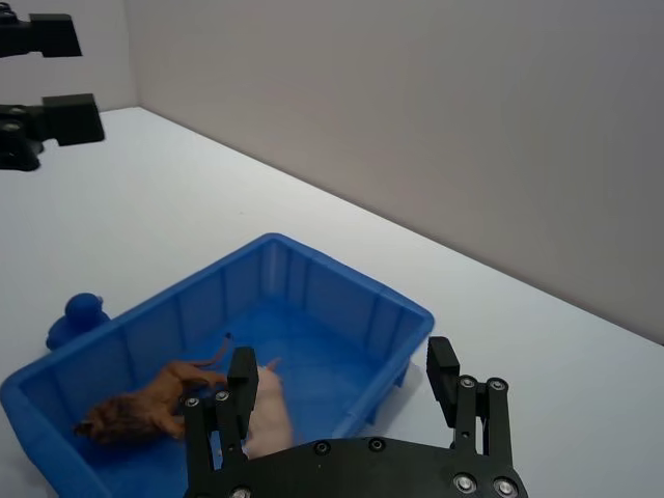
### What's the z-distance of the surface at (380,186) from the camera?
The surface at (380,186) is at a depth of 583 millimeters.

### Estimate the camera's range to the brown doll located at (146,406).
The distance between the lens and the brown doll located at (146,406) is 274 millimeters.

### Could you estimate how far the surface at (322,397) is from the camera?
The scene depth at the surface at (322,397) is 333 millimeters.

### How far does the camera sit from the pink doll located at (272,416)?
Relative to the camera, the pink doll located at (272,416) sits at a depth of 282 millimeters.

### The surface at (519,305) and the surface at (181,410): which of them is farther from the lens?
Comparing the surface at (519,305) with the surface at (181,410), the object at greater depth is the surface at (519,305).

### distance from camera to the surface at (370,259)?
The estimated depth of the surface at (370,259) from the camera is 507 millimeters.

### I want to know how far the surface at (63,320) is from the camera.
The surface at (63,320) appears at a camera distance of 340 millimeters.

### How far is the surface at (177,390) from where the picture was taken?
From the lens, the surface at (177,390) is about 297 millimeters away.

